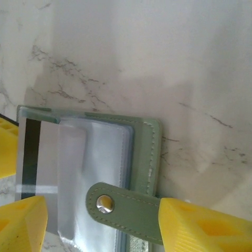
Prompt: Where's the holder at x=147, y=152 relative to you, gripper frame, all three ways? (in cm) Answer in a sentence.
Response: That's 2.4 centimeters to the right, 1.2 centimeters up and 2.8 centimeters forward.

